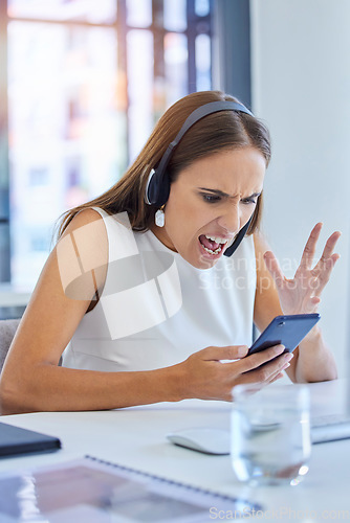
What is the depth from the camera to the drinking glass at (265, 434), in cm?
140.0
